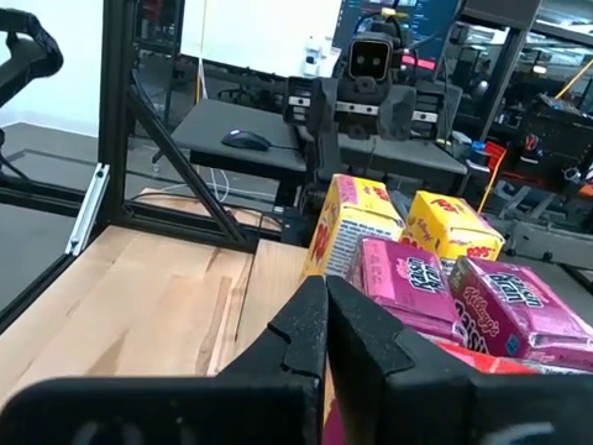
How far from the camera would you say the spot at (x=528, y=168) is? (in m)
2.210 metres
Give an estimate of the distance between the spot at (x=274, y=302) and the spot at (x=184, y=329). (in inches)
8.3 inches
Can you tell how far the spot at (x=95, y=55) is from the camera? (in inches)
123.2 inches
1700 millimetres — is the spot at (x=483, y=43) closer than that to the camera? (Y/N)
N
